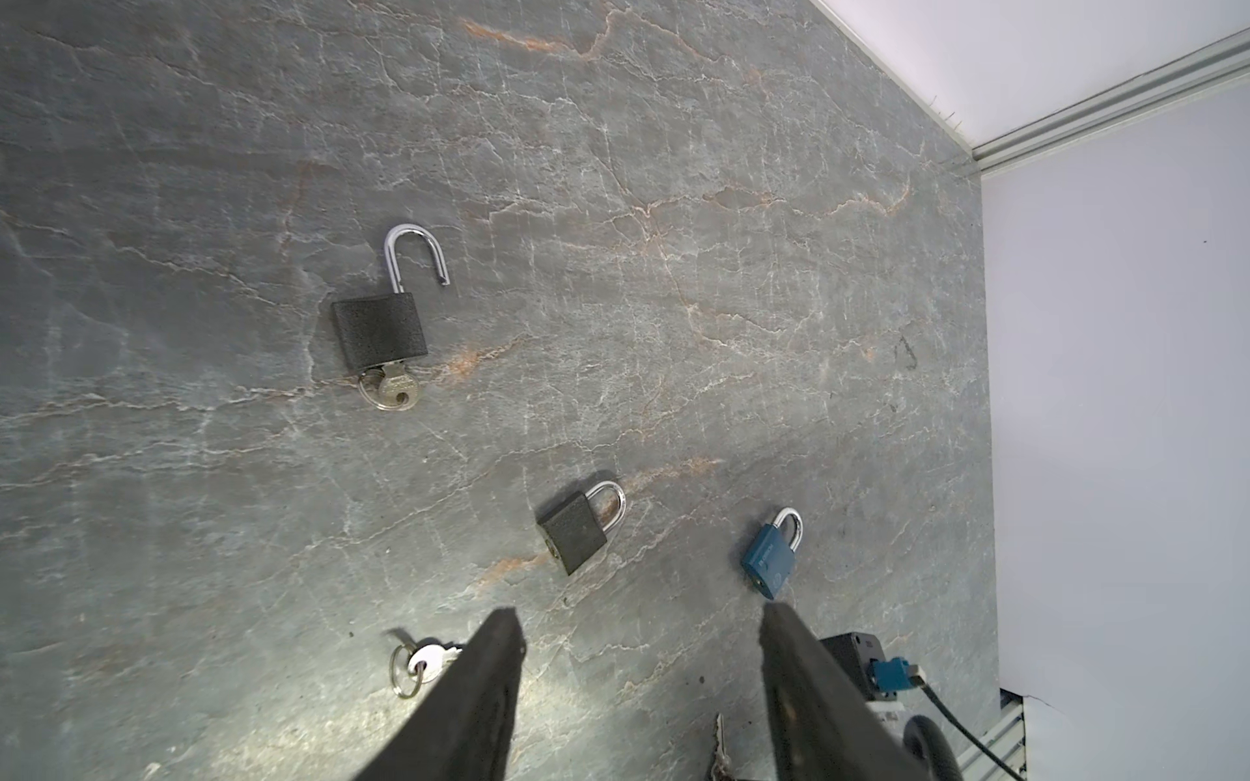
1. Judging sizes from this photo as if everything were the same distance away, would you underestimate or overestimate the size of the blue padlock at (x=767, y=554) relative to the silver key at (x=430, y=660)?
Underestimate
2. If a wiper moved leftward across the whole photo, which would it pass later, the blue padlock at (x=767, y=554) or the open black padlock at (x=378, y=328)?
The open black padlock
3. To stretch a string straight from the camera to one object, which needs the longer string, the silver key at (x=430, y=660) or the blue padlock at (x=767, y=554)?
The blue padlock
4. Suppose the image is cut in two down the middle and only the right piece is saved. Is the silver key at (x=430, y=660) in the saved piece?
No
